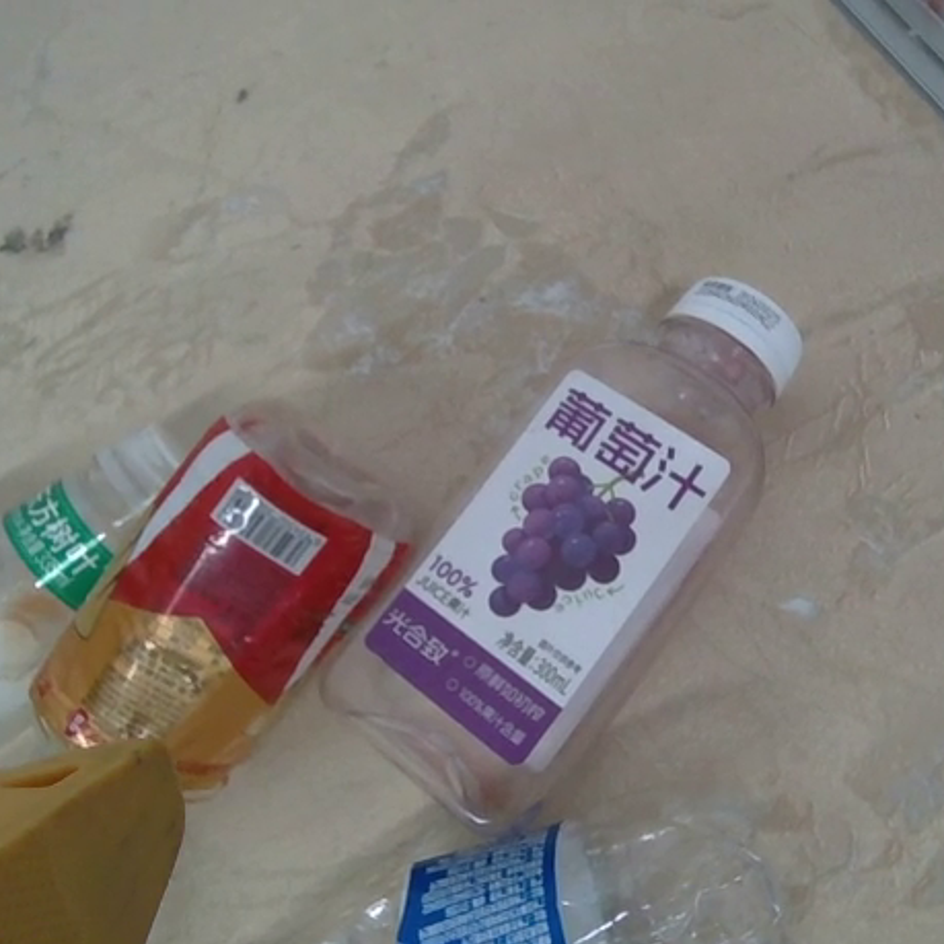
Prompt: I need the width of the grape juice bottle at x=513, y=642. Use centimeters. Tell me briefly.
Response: Just about 6.2 cm.

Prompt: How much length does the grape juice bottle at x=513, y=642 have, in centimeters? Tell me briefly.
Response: About 15.3 cm.

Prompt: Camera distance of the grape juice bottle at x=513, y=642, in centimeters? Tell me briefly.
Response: The grape juice bottle at x=513, y=642 sits about 20.1 cm away.

